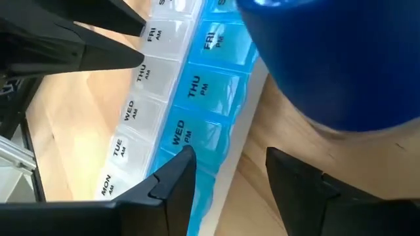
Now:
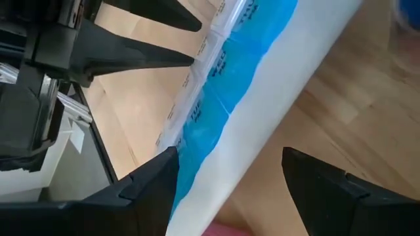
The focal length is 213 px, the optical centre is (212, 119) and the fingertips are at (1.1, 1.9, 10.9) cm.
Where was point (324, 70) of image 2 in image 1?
[254, 129]
